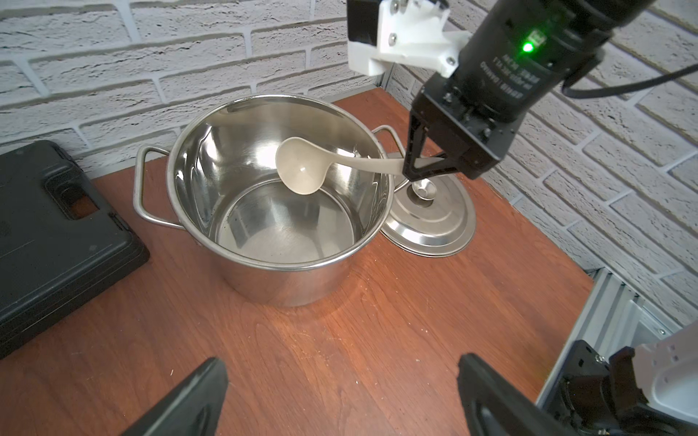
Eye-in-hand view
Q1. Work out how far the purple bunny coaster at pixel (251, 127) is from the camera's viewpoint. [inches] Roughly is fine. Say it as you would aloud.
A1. Purple bunny coaster not found

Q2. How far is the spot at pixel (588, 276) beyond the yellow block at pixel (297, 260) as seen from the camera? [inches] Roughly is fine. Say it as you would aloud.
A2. Not found

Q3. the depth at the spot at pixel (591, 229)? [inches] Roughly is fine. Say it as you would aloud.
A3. Twenty-one inches

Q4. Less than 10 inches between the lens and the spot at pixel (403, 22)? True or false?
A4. True

